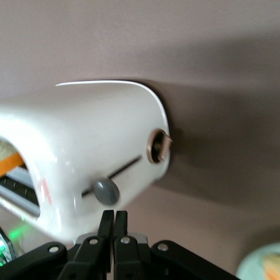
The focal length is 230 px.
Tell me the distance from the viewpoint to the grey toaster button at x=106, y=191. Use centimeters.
17.0 centimeters
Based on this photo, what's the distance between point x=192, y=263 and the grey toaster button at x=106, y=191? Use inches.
3.6 inches
